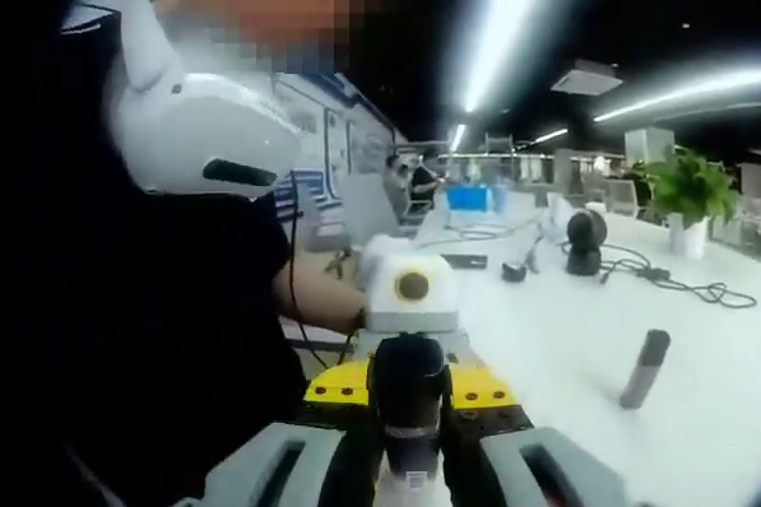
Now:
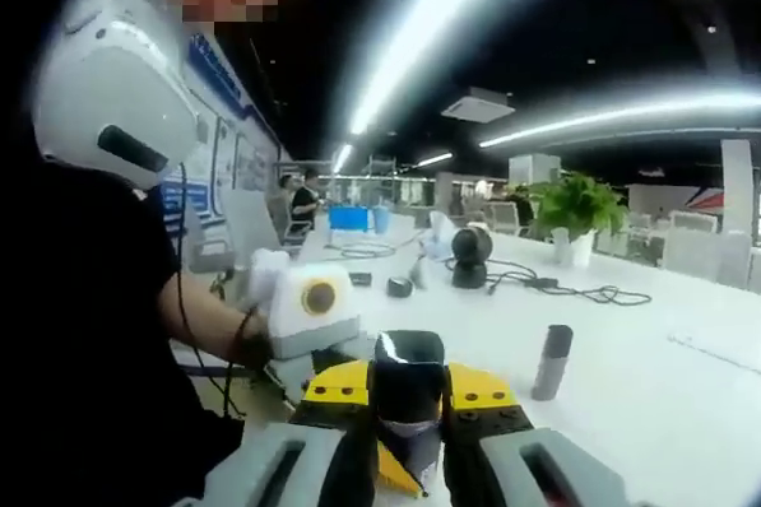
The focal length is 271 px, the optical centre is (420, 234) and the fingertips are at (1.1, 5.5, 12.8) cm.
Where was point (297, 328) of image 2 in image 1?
[390, 313]
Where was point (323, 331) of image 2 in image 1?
[415, 317]
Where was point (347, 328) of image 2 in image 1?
[438, 315]
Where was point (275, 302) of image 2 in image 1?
[371, 289]
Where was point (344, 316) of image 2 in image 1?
[437, 304]
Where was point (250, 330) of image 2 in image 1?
[357, 311]
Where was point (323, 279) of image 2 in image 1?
[414, 269]
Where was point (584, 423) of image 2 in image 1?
[663, 438]
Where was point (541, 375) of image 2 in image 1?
[632, 382]
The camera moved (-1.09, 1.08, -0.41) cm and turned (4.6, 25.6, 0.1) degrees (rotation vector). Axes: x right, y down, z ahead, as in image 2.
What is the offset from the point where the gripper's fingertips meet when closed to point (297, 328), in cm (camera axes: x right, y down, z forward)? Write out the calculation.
In image 1: (390, 313)
Lens distortion: too large to triangulate
Depth by eye ~ 16.9 cm
Right of the camera ~ -8.7 cm
Down from the camera ~ 6.6 cm
From the fingertips = (right, down, depth) - fingertips = (-8.7, 6.6, 16.9) - (1.1, 5.5, 12.8) = (-9.8, 1.1, 4.1) cm
Is that point where the fingertips would close? no
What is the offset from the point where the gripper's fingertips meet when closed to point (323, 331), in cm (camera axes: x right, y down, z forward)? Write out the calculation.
In image 1: (415, 317)
Lens distortion: too large to triangulate
Depth by eye ~ 18.2 cm
Right of the camera ~ -7.2 cm
Down from the camera ~ 7.2 cm
From the fingertips = (right, down, depth) - fingertips = (-7.2, 7.2, 18.2) - (1.1, 5.5, 12.8) = (-8.3, 1.7, 5.4) cm
Is that point where the fingertips would close? no
